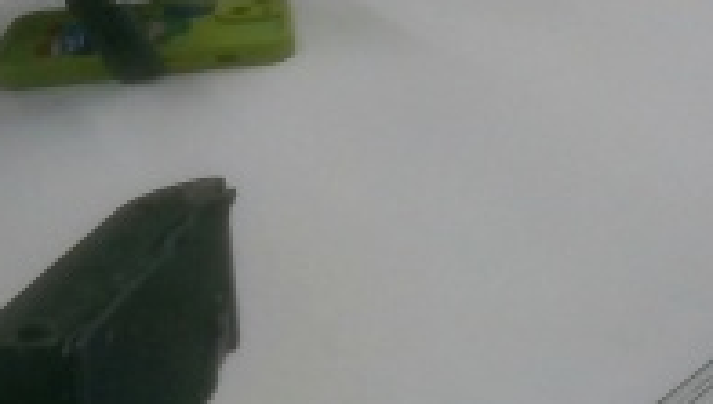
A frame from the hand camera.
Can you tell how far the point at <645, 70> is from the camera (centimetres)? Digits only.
38.6
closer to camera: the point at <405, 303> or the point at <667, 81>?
point at <405, 303>
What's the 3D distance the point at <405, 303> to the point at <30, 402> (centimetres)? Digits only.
20.5
